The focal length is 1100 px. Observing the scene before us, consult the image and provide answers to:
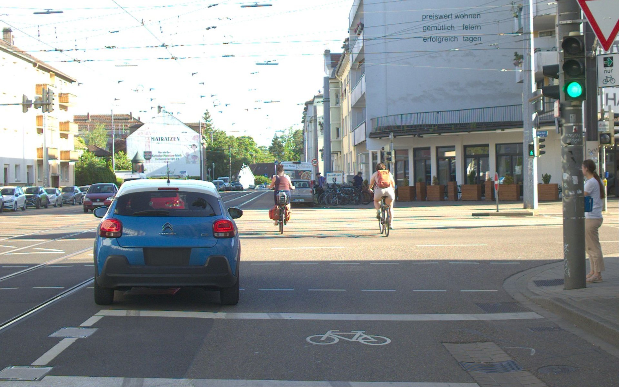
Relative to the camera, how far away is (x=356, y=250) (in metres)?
22.4

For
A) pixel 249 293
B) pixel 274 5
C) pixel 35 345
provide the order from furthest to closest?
pixel 274 5 > pixel 249 293 > pixel 35 345

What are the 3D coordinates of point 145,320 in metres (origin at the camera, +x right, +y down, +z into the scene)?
(-1.73, 1.39, 11.78)

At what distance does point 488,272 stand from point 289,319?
6165 millimetres

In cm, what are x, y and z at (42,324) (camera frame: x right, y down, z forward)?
(-274, 138, 1139)

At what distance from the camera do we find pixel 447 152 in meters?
62.6

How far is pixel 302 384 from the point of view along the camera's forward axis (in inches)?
340

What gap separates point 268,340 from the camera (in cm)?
1046

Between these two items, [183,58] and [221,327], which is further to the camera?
[183,58]

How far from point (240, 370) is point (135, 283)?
346 cm

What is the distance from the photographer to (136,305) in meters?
13.1

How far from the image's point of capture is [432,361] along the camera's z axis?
31.5ft

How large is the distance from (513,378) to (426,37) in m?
56.6

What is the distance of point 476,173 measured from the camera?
60.8 metres

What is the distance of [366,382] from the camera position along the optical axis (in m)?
8.68

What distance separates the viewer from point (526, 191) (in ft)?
179

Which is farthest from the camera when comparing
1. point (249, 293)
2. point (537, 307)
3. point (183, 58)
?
point (183, 58)

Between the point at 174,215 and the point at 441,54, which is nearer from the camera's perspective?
the point at 174,215

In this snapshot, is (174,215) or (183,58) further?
(183,58)

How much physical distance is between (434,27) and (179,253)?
53.8 meters

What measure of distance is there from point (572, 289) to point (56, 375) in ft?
26.4

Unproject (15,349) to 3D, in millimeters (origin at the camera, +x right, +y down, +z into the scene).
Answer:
(-2616, 1421, 9912)

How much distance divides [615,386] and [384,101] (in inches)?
2234
